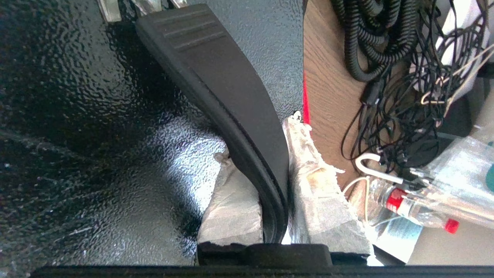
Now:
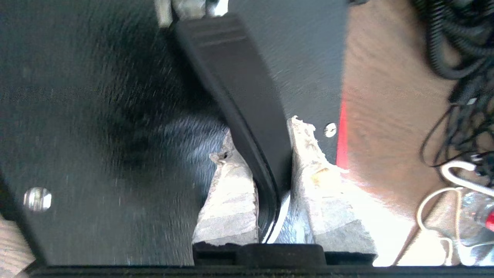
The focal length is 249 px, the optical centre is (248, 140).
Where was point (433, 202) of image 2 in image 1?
[350, 191]
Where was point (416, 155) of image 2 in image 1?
[337, 150]
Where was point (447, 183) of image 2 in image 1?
[359, 174]
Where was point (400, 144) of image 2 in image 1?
[325, 140]
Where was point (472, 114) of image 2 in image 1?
[376, 112]
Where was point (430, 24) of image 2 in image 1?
[350, 29]
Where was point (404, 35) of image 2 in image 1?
[328, 38]
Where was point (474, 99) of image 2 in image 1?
[378, 99]
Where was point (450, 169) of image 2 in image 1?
[361, 161]
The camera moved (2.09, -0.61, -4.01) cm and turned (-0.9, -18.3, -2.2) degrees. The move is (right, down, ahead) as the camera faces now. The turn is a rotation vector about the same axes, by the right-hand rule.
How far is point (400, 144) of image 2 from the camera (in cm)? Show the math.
Same point in image 1: (325, 140)
Lens distortion: small
With the camera's turn undone = (325, 140) rotated by (0.9, 18.3, 2.2) degrees = (425, 141)
Shift in x = 425 - 400 = 25 px
Pixels from centre = 425 - 248 = 177 px
Depth = (focal length * move right - pixels from centre * move ahead) / shift = (249 * 2.09 - 177 * (-4.01)) / 25 = (520.41 - (-709.77)) / 25 = 1230.18 / 25 = 49.2 cm
